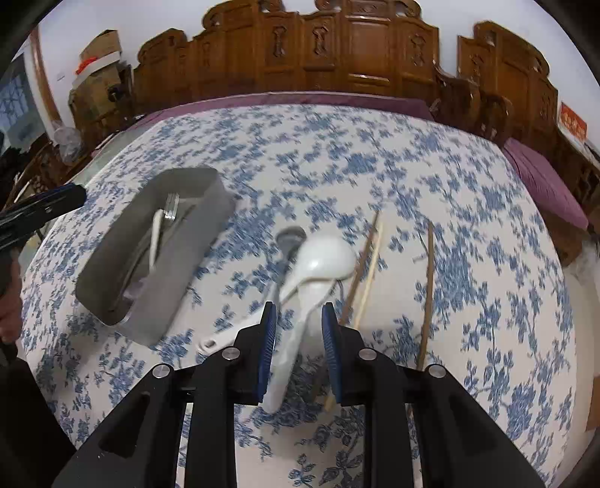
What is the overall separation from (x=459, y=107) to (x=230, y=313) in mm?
807

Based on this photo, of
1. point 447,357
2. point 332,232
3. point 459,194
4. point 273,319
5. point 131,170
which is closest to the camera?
point 273,319

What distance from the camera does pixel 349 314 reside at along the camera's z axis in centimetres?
19.0

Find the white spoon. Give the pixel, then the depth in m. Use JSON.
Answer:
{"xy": [319, 263], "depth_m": 0.204}

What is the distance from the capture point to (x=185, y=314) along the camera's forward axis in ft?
0.657

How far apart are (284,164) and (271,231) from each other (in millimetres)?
137

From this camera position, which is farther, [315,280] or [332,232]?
[332,232]

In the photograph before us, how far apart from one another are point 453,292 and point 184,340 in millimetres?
261

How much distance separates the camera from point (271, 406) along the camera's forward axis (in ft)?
0.476

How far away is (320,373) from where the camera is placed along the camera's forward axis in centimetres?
16.2

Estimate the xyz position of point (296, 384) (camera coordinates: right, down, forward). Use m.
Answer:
(-0.002, 0.101, 0.159)

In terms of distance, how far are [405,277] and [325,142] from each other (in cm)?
27.7

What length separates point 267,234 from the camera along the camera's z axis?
25.1cm

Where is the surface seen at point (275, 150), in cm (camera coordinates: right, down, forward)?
(-4.0, -17.4, 36.3)

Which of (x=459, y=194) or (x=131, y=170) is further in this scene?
(x=131, y=170)

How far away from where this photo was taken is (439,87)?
65.5 centimetres

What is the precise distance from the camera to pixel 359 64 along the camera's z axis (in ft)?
2.642

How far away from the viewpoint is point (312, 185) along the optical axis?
0.296 metres
